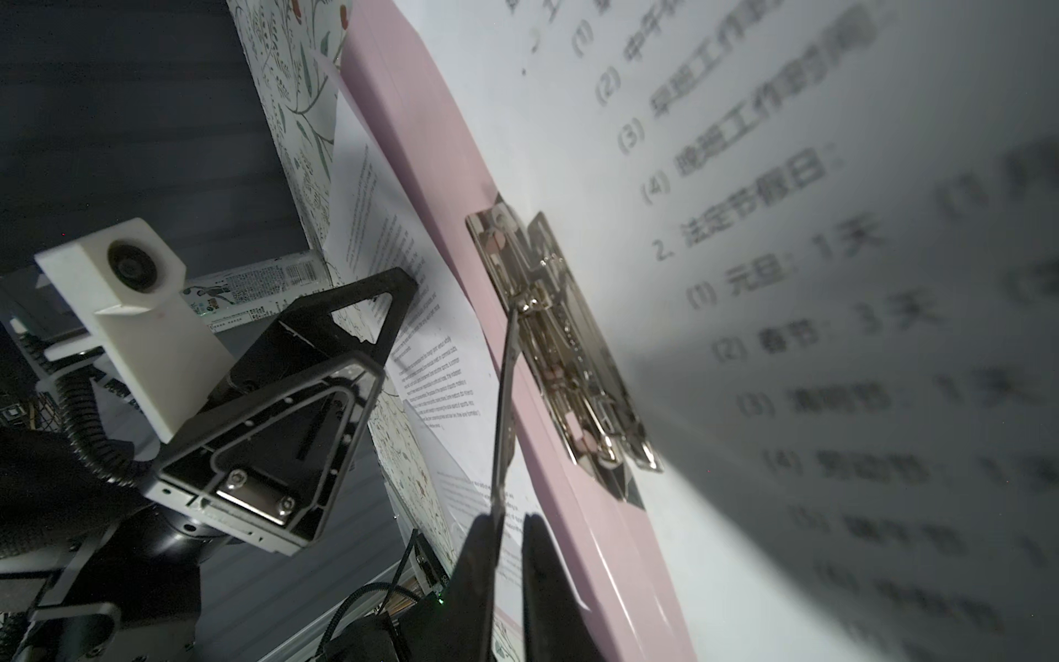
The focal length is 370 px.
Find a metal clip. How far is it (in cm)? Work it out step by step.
Location: (564, 348)
Edge pixels: (497, 202), (633, 502)
Apparent size = √((633 - 497)² + (502 - 202)²) = 329 px
Actual size ≈ 8.8 cm
Depth = focal length · actual size / apparent size = 370 · 8.8 / 329 = 9.9 cm
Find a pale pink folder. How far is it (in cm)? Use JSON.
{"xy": [634, 619], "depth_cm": 12.3}
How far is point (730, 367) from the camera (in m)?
0.066
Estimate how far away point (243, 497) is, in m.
0.143
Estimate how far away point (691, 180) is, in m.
0.060
